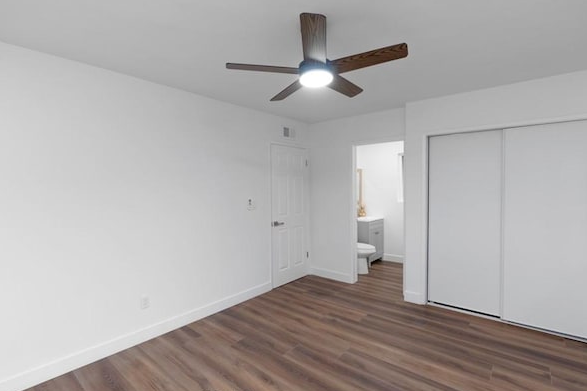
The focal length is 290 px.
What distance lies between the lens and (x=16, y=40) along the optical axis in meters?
2.06

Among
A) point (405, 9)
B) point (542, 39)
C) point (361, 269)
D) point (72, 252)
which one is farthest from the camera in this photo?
point (361, 269)

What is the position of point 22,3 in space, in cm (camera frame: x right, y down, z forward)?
(-151, -107, 167)

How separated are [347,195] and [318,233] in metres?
0.81

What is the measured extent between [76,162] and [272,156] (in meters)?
2.25

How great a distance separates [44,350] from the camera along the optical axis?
2266mm

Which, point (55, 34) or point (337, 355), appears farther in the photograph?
point (337, 355)

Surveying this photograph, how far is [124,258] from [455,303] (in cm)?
352

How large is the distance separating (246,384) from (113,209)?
5.96 feet

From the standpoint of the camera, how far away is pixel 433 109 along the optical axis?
131 inches

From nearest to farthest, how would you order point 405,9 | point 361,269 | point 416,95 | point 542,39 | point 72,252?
point 405,9
point 542,39
point 72,252
point 416,95
point 361,269

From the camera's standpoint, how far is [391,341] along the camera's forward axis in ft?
8.80

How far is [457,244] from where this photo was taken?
3302 mm

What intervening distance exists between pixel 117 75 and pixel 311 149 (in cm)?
282

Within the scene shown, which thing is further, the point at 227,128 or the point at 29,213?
the point at 227,128

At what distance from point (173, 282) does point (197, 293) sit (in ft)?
1.07

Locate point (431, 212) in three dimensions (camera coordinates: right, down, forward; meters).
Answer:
(1.67, 0.21, 3.48)

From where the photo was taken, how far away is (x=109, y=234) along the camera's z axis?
259 cm

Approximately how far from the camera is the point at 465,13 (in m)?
1.70

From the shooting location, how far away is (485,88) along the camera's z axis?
2971 mm

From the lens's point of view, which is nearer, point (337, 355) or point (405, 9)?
point (405, 9)

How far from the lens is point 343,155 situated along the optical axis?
14.3ft

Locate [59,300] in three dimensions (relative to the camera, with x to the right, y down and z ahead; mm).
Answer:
(-1804, 812, 2334)
